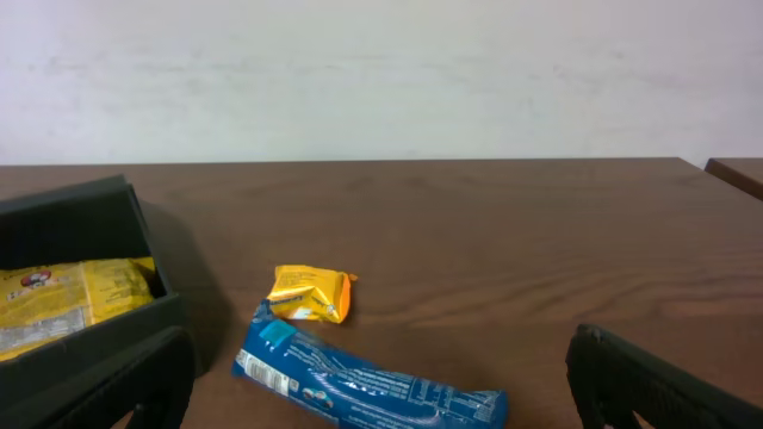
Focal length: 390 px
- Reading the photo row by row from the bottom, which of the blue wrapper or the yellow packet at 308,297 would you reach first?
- The blue wrapper
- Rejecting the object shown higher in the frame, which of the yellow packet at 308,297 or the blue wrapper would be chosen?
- The blue wrapper
